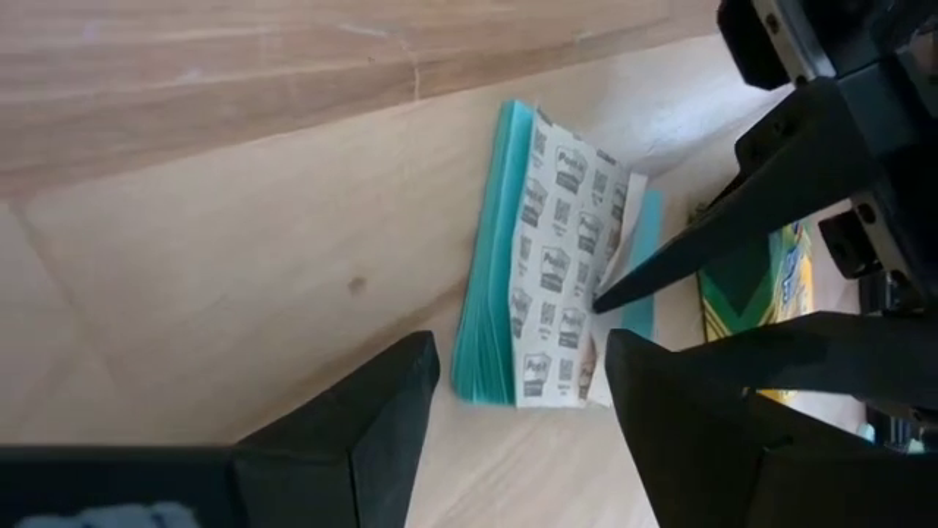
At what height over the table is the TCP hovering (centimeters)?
2.0 centimeters
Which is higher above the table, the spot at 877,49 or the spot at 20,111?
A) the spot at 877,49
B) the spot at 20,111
A
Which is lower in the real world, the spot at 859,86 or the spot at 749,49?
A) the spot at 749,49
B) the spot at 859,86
A
